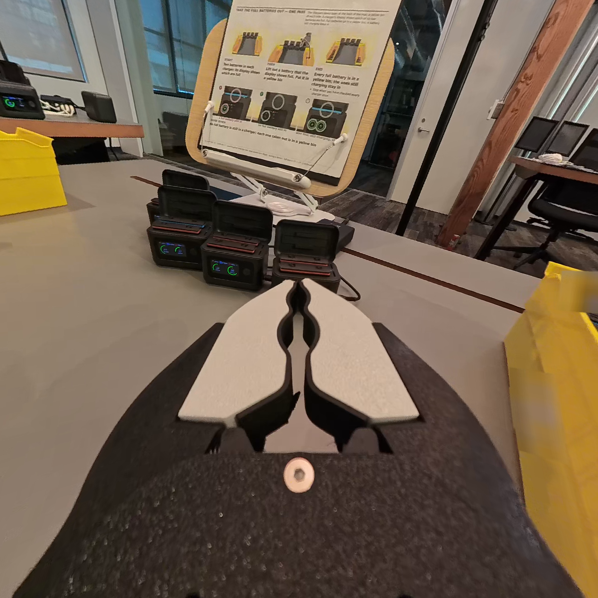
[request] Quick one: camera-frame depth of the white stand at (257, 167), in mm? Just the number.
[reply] 415
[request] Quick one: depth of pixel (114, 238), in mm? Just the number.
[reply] 377
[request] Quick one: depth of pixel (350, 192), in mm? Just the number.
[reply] 3753
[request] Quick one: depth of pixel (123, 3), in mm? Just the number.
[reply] 2930
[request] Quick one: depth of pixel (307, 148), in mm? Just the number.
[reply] 399
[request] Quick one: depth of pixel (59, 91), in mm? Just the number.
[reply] 2935
